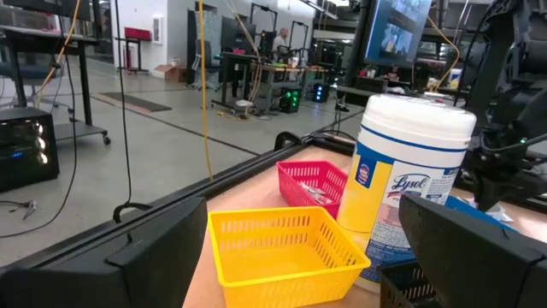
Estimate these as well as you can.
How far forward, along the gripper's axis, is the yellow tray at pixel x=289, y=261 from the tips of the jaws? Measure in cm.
17.9cm ahead.
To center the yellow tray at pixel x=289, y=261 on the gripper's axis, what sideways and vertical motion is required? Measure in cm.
Move 0.6cm right and 18.1cm down.
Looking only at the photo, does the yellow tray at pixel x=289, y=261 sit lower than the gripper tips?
Yes.
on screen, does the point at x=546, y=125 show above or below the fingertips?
In the photo, the point at x=546, y=125 is above the fingertips.
